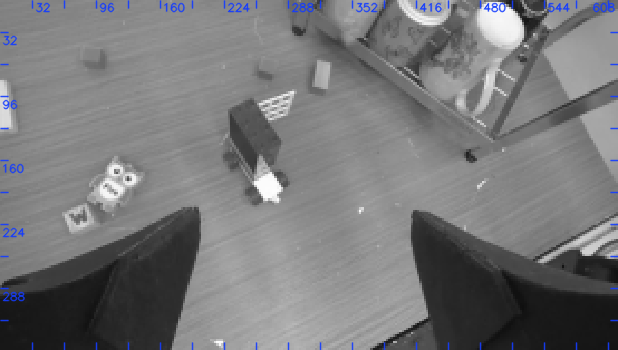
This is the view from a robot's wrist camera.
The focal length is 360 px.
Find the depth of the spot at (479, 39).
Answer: Estimated at 47.5 cm.
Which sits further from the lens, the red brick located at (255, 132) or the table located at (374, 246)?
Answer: The table.
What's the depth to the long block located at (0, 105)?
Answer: About 49.0 cm from the camera.
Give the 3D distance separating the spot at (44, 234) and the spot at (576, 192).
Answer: 88.0 cm or so.
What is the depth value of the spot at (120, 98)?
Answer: That's 54.0 cm.
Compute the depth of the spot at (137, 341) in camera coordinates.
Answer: Approximately 9.6 cm.
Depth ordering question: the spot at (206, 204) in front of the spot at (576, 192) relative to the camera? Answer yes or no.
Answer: yes
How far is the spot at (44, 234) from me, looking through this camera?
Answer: I'd say 47.5 cm.
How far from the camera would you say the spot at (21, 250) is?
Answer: Looks like 46.5 cm.
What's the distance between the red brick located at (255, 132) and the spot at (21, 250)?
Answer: roughly 35.5 cm
